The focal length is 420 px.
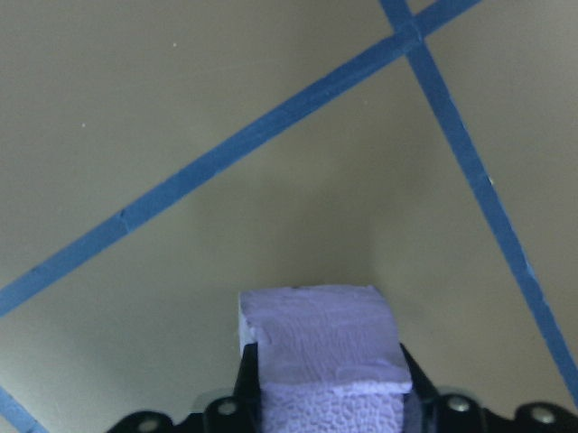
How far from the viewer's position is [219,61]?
16.6 cm

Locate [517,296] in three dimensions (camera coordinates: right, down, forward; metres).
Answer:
(0.115, 0.042, 0.214)

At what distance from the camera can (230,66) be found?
16.7 cm

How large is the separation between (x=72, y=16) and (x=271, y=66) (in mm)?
76

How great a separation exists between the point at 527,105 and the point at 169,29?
158 millimetres

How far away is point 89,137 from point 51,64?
30 mm

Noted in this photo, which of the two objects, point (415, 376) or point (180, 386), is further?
point (180, 386)

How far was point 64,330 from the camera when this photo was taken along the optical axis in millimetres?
187

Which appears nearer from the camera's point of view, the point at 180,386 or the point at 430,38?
the point at 430,38

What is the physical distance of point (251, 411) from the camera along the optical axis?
11.4cm

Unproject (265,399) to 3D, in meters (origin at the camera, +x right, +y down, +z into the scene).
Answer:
(-0.008, 0.056, 0.125)

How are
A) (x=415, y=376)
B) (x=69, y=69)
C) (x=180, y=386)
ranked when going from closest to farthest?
1. (x=415, y=376)
2. (x=69, y=69)
3. (x=180, y=386)

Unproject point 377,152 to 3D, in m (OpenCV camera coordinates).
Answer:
(0.037, -0.027, 0.185)

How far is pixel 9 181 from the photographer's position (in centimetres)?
16.8

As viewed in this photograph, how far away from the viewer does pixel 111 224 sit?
0.582ft

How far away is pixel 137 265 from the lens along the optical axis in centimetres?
18.4

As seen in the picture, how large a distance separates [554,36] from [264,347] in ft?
0.589

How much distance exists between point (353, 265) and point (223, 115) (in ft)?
0.297

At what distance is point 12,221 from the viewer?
172 millimetres

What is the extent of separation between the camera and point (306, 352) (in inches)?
5.32

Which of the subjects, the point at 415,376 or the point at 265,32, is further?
the point at 265,32

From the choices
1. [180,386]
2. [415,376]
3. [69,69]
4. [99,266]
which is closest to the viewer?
[415,376]

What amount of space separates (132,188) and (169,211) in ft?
0.058
